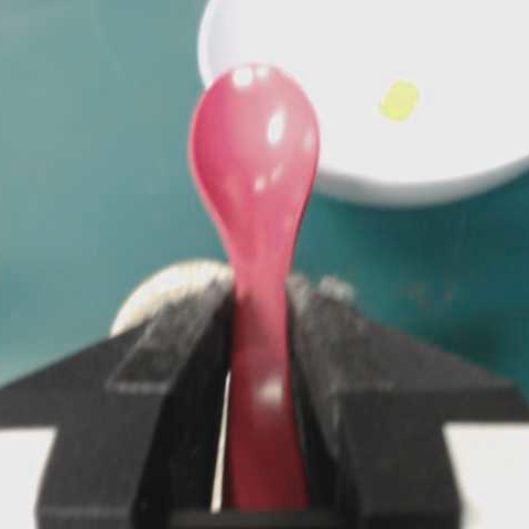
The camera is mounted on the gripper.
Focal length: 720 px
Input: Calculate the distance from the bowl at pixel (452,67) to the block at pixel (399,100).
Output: ~3.5 centimetres.
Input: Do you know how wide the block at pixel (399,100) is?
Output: ~1.4 centimetres.
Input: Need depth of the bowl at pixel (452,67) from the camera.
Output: ~31.8 centimetres.
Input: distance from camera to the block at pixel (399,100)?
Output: ~30.4 centimetres.
